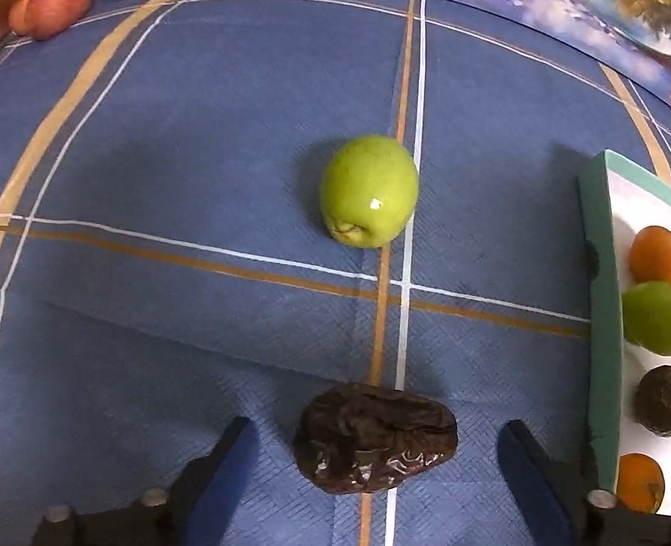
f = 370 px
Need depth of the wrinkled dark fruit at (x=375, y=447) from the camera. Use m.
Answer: 0.098 m.
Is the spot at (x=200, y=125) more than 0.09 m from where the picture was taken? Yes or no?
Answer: Yes.
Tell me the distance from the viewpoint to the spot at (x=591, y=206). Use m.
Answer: 0.163 m.
